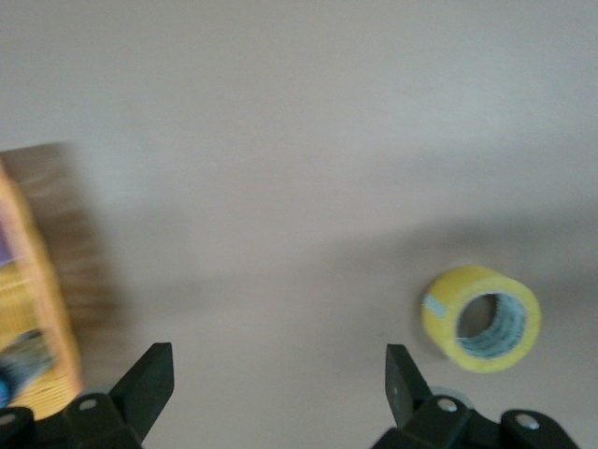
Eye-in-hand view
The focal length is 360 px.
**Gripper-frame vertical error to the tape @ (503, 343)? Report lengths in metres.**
down: 0.085 metres

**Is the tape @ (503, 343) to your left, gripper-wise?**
no

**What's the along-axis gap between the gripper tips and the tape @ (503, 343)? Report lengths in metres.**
~0.226 metres

